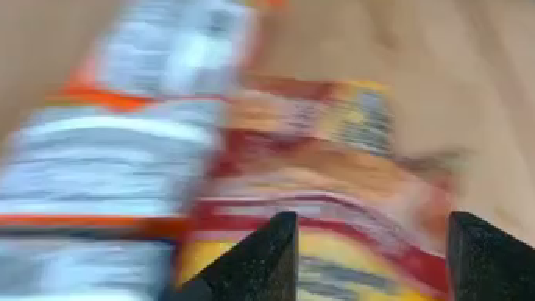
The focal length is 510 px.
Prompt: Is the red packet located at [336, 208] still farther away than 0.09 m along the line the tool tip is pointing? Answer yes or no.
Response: yes

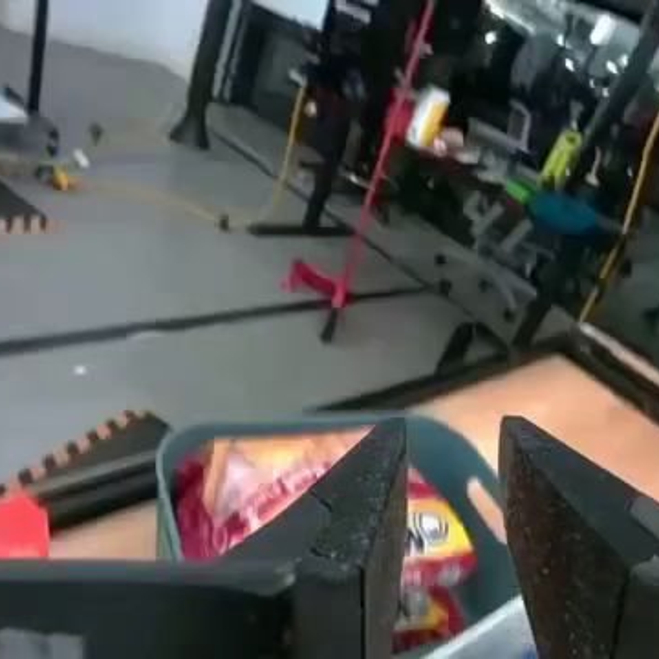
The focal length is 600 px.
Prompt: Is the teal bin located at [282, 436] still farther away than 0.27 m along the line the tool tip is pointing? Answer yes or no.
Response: no

